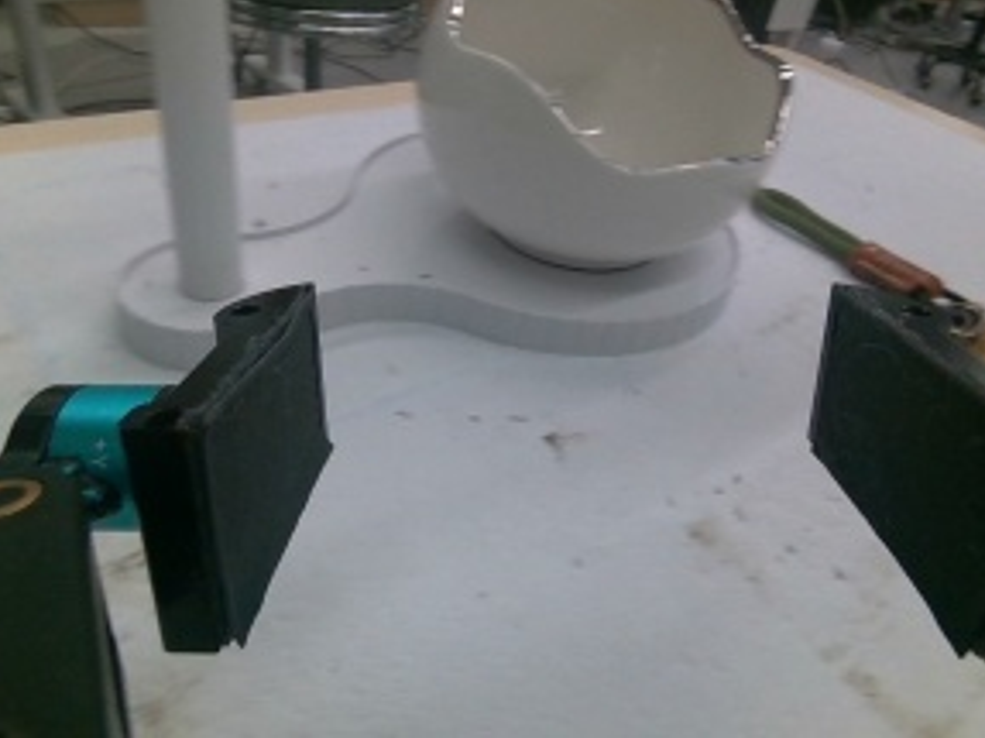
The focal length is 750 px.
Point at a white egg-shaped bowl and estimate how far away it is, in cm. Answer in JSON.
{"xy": [602, 90], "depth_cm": 33.1}
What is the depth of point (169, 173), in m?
0.221
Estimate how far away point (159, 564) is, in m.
0.073
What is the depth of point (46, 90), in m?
1.588
